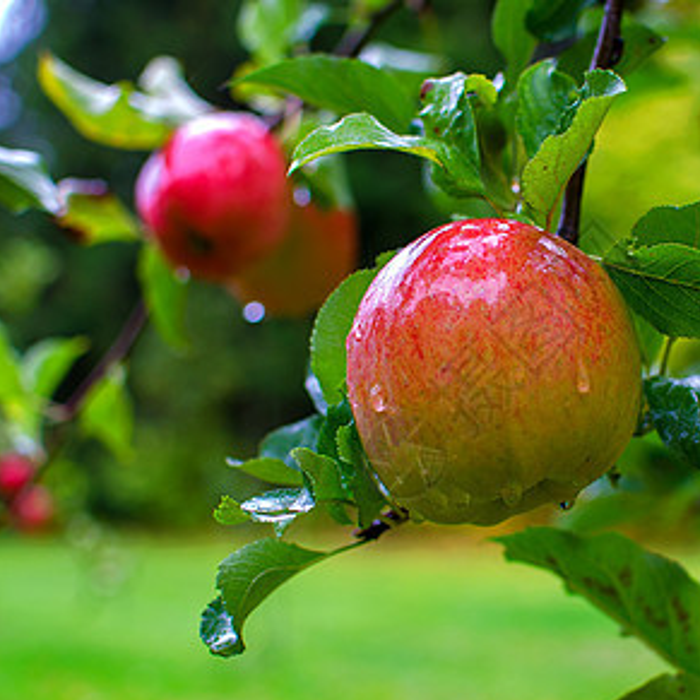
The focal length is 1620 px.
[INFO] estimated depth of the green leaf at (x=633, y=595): 0.51 metres
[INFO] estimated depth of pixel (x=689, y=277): 0.39 metres
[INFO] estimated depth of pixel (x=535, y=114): 0.41 metres
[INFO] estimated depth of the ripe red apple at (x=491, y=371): 0.37 metres
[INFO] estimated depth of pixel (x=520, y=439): 0.37 metres
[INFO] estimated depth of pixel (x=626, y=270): 0.40 metres
